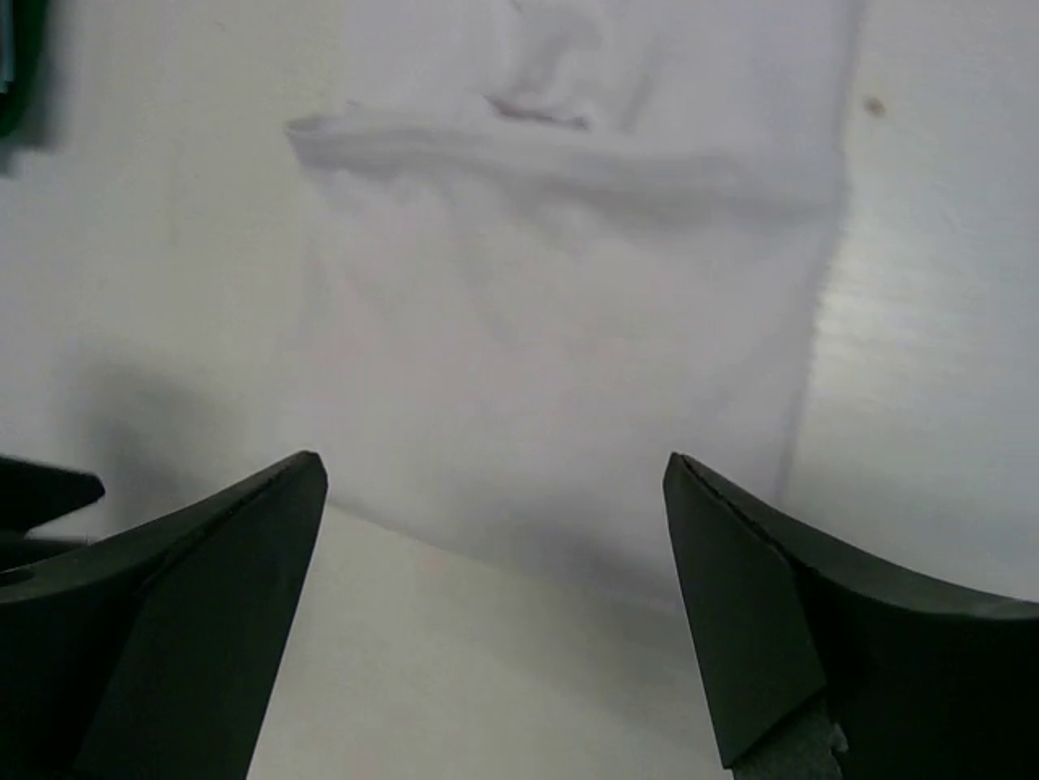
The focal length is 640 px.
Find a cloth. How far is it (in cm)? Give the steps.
Location: (578, 195)
Edge pixels: (312, 288), (815, 304)
Size in the image = √((815 − 312)² + (304 − 288)²) = 503 px
True size ≈ 23.0 cm
Depth = focal length × true size ÷ size in the image = 640 × 23.0 ÷ 503 = 29.3 cm
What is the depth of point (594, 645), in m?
0.269
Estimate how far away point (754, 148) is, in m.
0.241
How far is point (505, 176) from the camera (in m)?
0.279
